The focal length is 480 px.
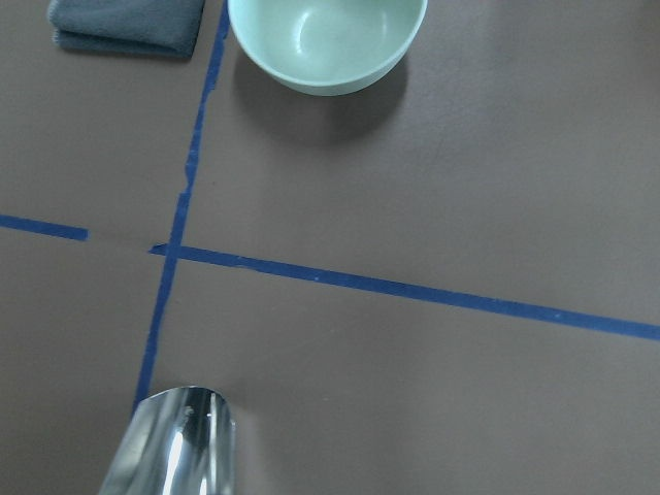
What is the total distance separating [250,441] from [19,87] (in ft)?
1.137

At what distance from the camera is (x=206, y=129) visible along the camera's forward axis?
1.232 ft

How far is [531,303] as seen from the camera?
33.3 centimetres

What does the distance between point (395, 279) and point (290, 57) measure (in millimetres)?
188

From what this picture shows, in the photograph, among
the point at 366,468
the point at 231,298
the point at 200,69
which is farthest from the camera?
the point at 200,69

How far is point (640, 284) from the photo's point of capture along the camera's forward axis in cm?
32.7

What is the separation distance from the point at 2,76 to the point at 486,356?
450mm

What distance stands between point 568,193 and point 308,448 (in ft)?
0.847

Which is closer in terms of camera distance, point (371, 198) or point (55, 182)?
point (371, 198)

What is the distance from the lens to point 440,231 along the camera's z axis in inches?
13.63

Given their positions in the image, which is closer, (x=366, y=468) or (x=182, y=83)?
(x=366, y=468)

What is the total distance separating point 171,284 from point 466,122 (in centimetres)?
25.3

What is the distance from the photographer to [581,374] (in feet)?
1.061

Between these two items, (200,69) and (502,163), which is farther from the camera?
(200,69)

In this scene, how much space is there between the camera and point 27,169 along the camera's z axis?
0.388 m

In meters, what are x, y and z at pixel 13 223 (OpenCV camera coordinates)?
(-0.256, -0.018, 0.384)

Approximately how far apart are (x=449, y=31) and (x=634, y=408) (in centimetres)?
30.0

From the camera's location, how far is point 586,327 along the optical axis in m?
0.327

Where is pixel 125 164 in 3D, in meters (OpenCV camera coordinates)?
(-0.164, -0.065, 0.379)

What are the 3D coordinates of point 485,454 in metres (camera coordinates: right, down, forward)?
(0.104, 0.141, 0.323)

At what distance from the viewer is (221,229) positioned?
363 mm

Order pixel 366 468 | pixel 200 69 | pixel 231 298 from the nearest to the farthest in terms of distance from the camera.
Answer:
pixel 366 468 < pixel 231 298 < pixel 200 69

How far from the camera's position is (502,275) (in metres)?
0.338
